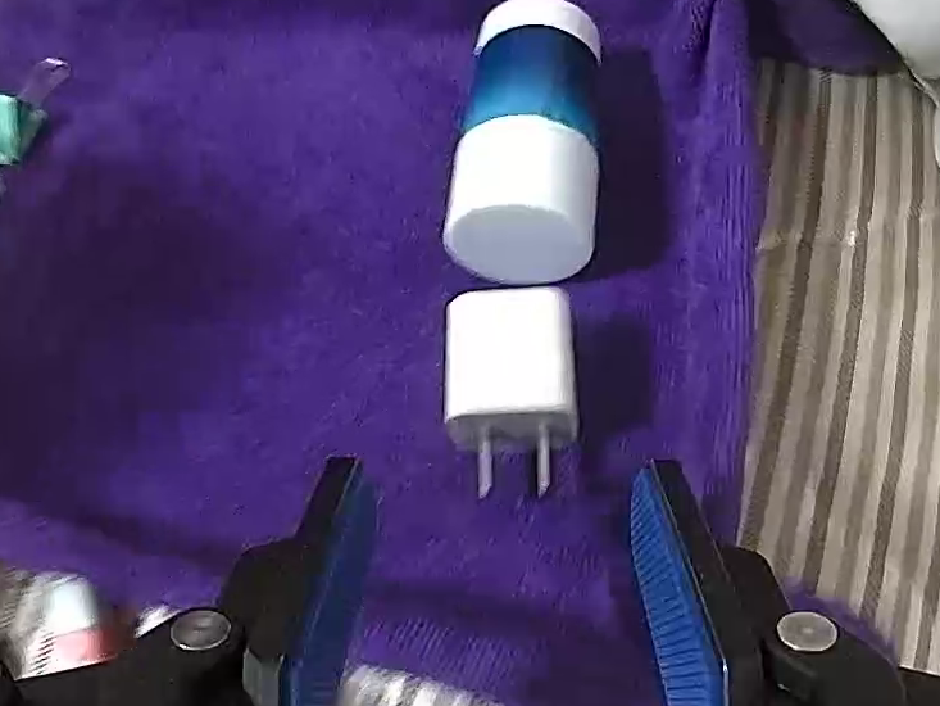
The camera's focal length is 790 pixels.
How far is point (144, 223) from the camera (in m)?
0.23
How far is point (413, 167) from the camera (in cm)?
22.7
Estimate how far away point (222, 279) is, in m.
0.21
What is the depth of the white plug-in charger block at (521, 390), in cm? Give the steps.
Real size: about 2.8 cm
Edge pixels: (442, 393), (577, 389)
Size in the image = sqrt((577 - 442)^2 + (393 - 389)^2) = 135 px
Depth = focal length * real size / size in the image = 790 * 2.8 / 135 = 16.4 cm
